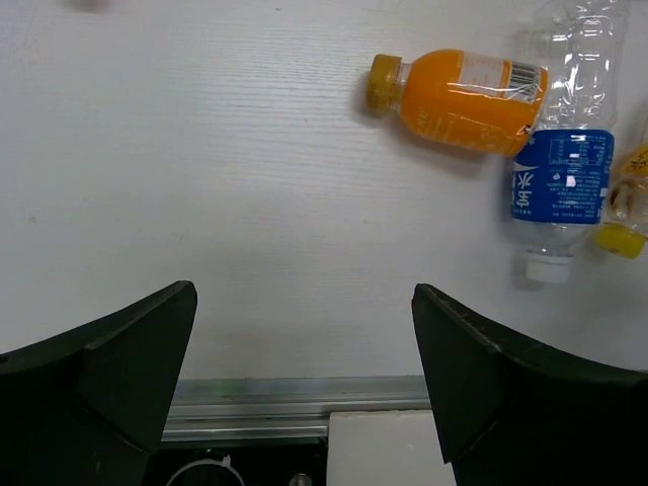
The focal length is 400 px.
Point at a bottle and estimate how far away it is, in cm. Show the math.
Pixel: (460, 98)
Endpoints: (368, 80), (537, 114)
Size in the image = √((537 - 368)² + (114 - 80)²) = 172 px
Actual size ≈ 11.6 cm
Depth = focal length · actual size / size in the image = 400 · 11.6 / 172 = 27.0 cm
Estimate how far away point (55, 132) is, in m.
0.29
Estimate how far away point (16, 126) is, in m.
0.29
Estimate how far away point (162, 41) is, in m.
0.29
